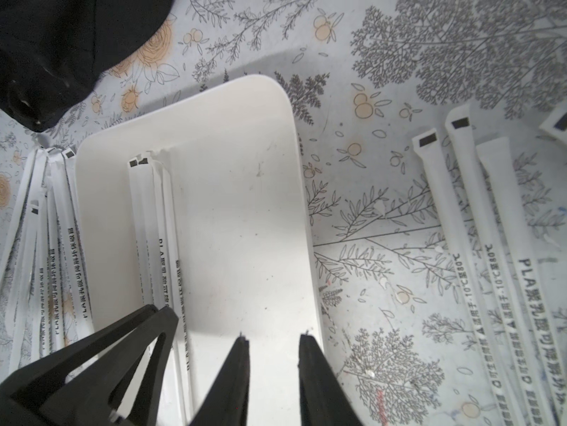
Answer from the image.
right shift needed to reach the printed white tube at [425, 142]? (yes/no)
Yes.
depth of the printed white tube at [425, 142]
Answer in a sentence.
The printed white tube at [425, 142] sits 14.9 cm from the camera.
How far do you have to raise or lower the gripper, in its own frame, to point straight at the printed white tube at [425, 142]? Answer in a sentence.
In the gripper frame, the vertical correction needed to align with the printed white tube at [425, 142] is 5.8 cm up.
